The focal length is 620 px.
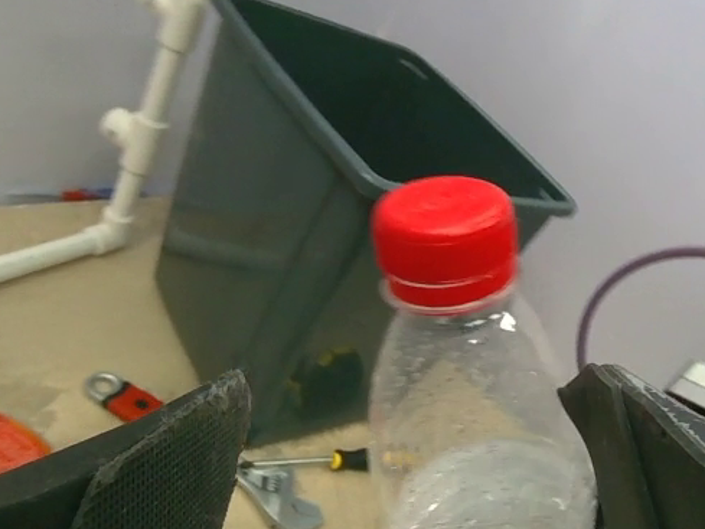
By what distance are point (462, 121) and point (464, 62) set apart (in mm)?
243

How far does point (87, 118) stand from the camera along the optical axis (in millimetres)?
799

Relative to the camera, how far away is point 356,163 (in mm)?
431

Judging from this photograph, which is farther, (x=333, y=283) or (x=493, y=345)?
(x=333, y=283)

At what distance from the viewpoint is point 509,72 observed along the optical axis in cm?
83.7

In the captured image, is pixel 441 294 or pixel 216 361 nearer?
pixel 441 294

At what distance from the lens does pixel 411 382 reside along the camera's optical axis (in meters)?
0.152

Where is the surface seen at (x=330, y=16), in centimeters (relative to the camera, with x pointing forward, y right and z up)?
(89.9, -2.7, 35.1)

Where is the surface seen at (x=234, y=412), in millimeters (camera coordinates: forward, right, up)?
(141, -25, -32)

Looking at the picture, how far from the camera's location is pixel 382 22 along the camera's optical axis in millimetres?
967

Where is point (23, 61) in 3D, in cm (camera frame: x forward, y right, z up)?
(70.9, -33.5, 21.1)

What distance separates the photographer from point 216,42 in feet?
1.923

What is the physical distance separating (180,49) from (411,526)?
59.3 cm

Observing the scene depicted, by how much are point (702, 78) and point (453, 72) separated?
0.354 m

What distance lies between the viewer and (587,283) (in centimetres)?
79.8

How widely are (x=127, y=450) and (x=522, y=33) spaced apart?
2.742ft

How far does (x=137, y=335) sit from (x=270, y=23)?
0.349 m

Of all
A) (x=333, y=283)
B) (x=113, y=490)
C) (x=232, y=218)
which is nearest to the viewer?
(x=113, y=490)

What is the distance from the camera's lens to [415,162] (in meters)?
0.733

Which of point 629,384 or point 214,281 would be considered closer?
point 629,384

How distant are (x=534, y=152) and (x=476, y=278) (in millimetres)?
748

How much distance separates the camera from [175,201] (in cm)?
69.4

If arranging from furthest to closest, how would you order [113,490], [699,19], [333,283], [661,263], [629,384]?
[661,263] > [699,19] > [333,283] > [629,384] > [113,490]
